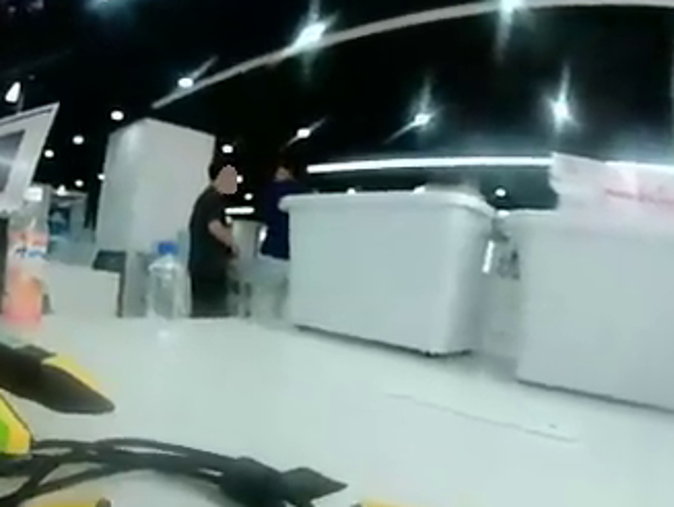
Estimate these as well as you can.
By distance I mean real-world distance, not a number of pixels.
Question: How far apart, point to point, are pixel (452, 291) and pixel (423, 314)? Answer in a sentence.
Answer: My estimate is 64 mm.

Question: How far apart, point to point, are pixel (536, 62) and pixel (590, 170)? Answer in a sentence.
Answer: My estimate is 3403 mm.

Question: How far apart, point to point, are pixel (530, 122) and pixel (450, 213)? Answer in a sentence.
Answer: My estimate is 4121 mm.

